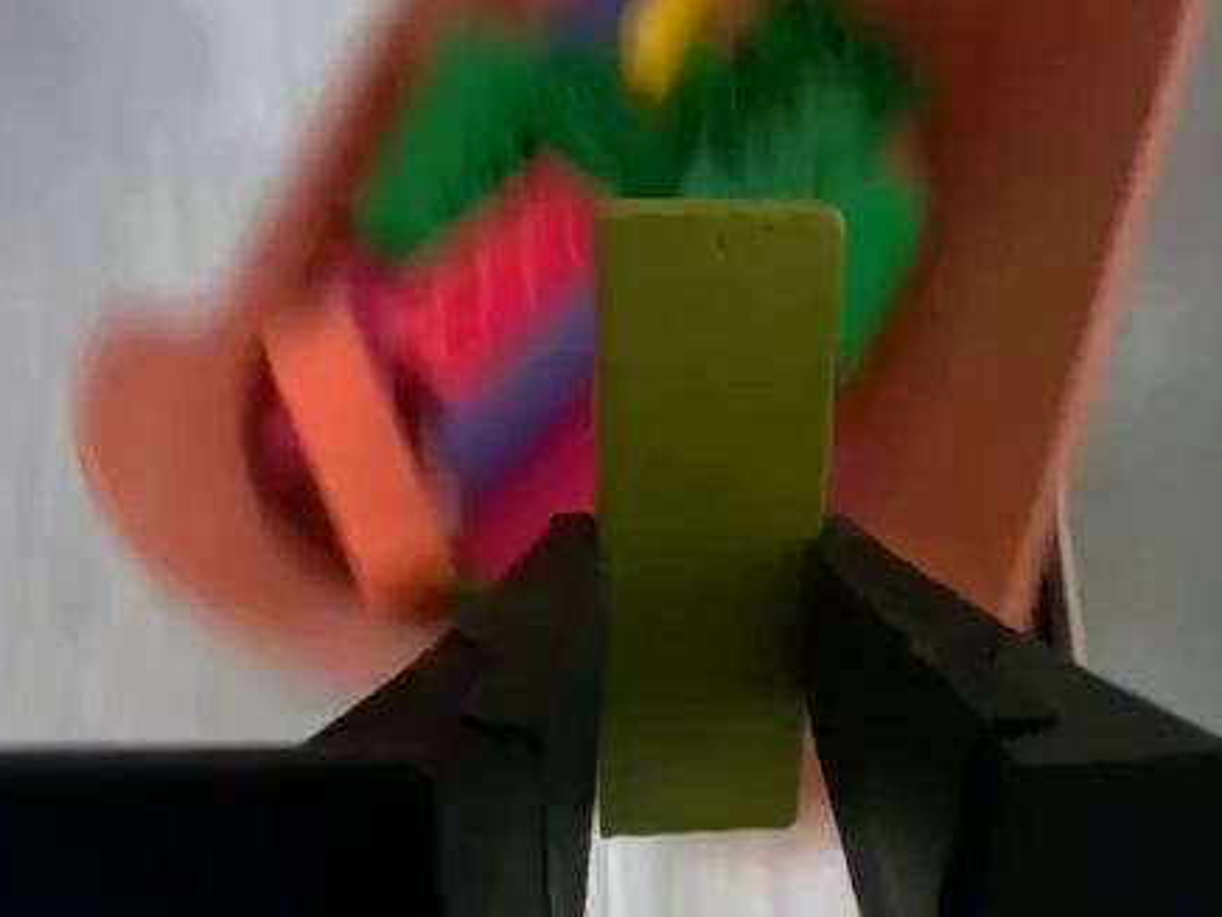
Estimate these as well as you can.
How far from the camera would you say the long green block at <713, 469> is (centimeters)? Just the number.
9.2
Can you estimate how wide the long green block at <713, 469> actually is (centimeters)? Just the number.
2.3
